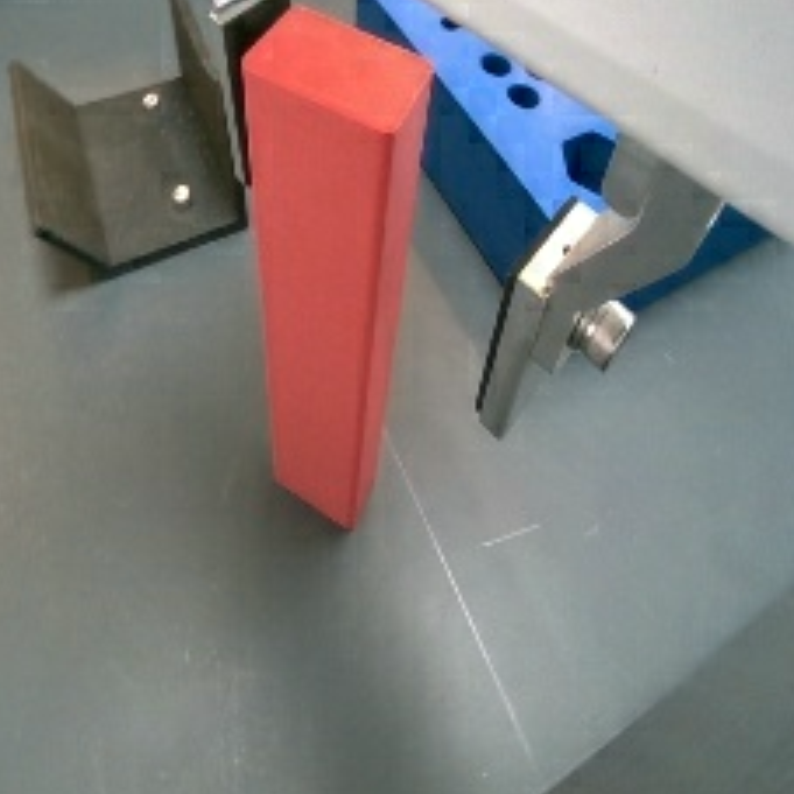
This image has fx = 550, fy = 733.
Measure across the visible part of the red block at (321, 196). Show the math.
Real span ≈ 14.6 cm
Edge pixels: (286, 483), (343, 25)
Span in the image = √((343 - 286)² + (483 - 25)²) = 462 px
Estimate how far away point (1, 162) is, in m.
0.335
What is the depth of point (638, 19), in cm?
6.4
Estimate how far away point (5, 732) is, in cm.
19.4
